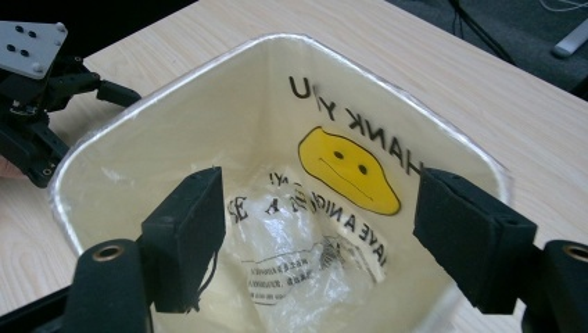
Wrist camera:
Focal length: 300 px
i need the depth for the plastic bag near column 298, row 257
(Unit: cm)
24.5 cm or so.
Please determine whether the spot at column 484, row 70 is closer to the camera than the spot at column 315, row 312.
no
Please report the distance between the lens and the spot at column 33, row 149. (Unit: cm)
It's 23.6 cm away.
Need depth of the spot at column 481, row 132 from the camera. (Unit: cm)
Around 32.1 cm.
